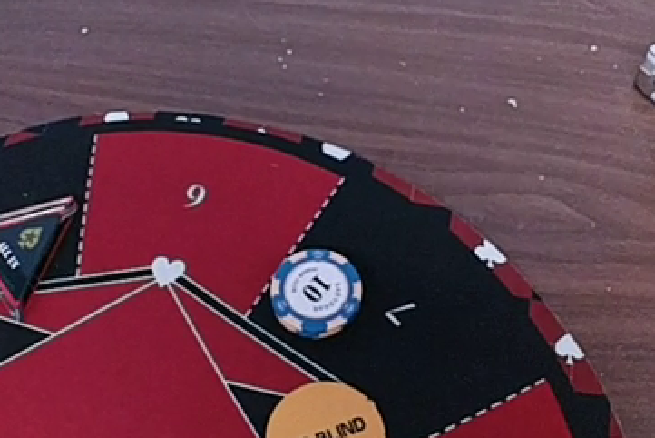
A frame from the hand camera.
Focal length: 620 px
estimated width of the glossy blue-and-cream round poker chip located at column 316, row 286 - 0.040 meters
